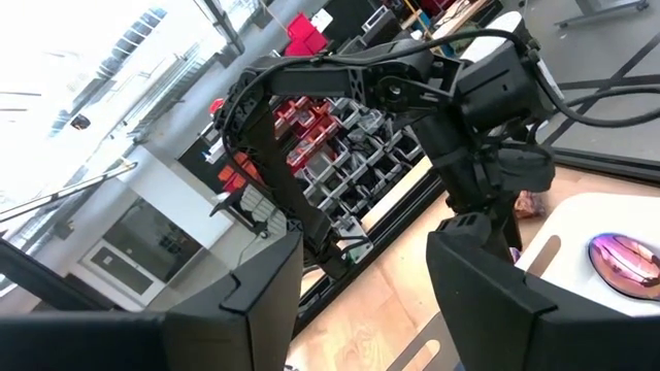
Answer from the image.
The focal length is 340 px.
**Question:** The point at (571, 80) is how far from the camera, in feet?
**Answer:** 7.1

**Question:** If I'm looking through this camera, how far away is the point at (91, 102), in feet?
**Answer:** 12.7

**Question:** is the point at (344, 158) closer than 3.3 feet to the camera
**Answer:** No.

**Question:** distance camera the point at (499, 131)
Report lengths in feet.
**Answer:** 1.1

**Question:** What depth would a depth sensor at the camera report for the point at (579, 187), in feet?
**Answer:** 1.4

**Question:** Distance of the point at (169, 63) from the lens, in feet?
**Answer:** 13.4

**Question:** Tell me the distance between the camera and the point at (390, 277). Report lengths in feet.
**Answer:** 1.9

